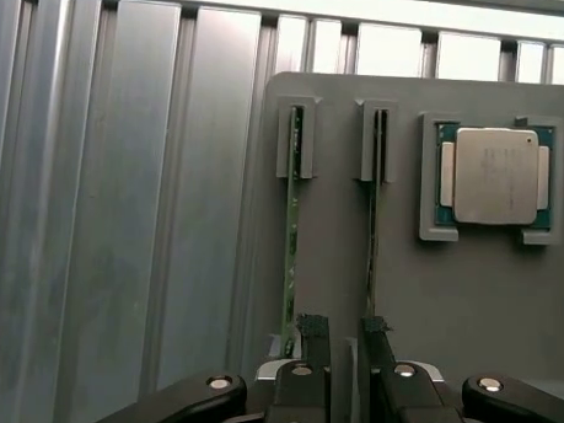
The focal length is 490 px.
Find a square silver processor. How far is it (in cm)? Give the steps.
Pixel: (497, 160)
Opposite edges: (496, 128), (496, 224)
Size in pixels = 224 - 128 = 96 px
Real size ≈ 4.3 cm
Depth = focal length * real size / size in pixels = 490 * 4.3 / 96 = 21.9 cm
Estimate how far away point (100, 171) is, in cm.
23.6
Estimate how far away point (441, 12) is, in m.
0.24
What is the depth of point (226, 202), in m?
0.23
